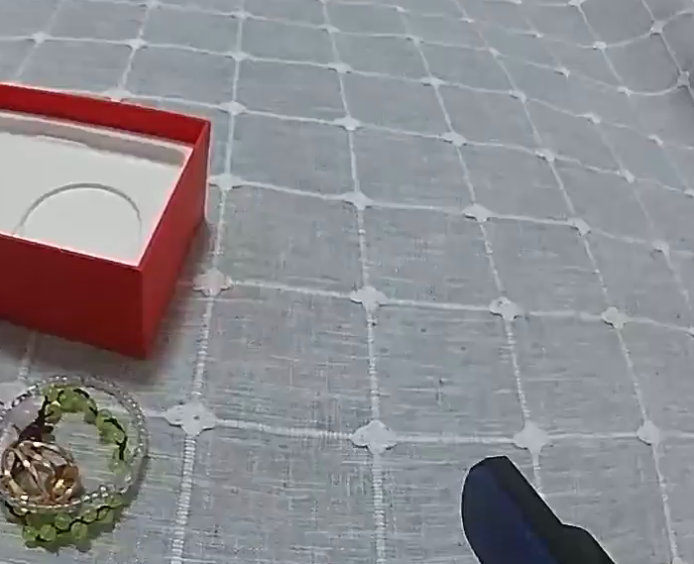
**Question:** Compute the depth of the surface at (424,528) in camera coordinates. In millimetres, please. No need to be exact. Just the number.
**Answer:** 213

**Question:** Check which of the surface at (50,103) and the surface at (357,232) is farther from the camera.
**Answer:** surface at (357,232)

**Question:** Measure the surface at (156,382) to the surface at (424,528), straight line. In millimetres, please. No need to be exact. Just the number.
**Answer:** 119

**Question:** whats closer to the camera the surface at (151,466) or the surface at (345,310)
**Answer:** surface at (151,466)

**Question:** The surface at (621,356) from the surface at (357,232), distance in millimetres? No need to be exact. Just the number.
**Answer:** 152

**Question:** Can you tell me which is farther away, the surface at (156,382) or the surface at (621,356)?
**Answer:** surface at (621,356)

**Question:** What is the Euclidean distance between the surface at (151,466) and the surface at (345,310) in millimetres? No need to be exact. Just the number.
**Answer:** 111

